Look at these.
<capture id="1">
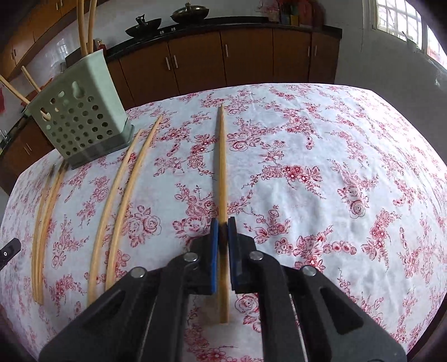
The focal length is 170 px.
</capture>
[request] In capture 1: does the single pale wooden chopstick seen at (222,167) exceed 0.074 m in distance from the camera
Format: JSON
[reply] {"estimate": true}
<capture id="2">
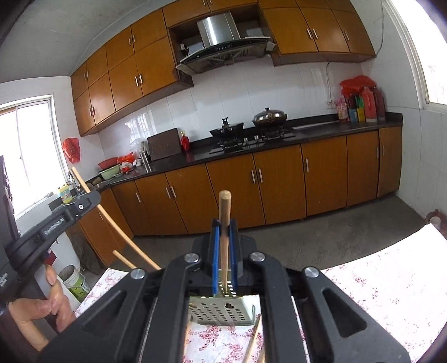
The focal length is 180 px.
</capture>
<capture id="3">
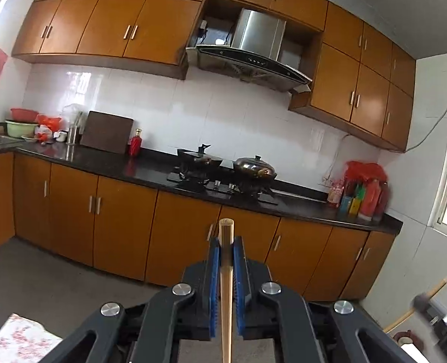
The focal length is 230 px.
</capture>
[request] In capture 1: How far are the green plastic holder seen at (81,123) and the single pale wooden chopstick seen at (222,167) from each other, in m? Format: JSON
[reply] {"estimate_m": 0.196}
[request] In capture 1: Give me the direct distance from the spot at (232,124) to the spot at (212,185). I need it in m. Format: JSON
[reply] {"estimate_m": 0.098}
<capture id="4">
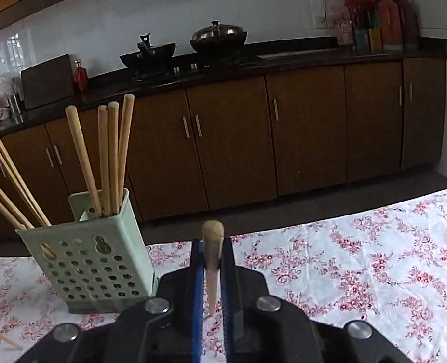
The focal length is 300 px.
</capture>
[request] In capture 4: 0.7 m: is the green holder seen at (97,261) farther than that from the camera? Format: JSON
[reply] {"estimate": false}
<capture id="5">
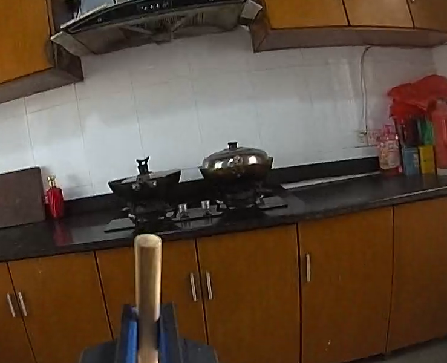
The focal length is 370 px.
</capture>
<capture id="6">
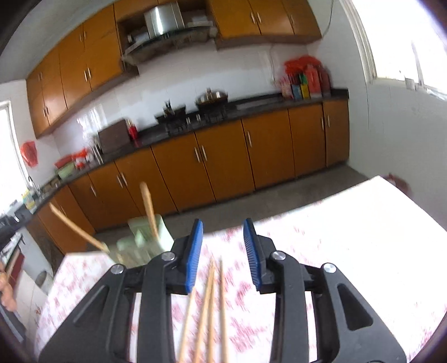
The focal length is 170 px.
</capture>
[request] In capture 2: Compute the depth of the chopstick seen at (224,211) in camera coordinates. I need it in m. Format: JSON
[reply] {"estimate_m": 0.108}
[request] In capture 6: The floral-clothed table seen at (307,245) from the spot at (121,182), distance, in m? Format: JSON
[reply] {"estimate_m": 1.512}
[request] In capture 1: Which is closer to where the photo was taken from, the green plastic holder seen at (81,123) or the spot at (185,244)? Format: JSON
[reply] {"estimate": "spot at (185,244)"}
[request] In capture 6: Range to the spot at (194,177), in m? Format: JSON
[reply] {"estimate_m": 1.436}
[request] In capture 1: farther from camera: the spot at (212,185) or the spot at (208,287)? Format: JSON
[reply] {"estimate": "spot at (212,185)"}
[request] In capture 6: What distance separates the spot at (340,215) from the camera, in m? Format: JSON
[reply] {"estimate_m": 0.356}
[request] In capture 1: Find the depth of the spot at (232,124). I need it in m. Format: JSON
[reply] {"estimate_m": 0.214}
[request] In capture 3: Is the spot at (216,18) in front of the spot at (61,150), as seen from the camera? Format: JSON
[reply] {"estimate": false}
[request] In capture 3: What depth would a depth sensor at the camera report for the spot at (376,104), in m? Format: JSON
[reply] {"estimate_m": 1.508}
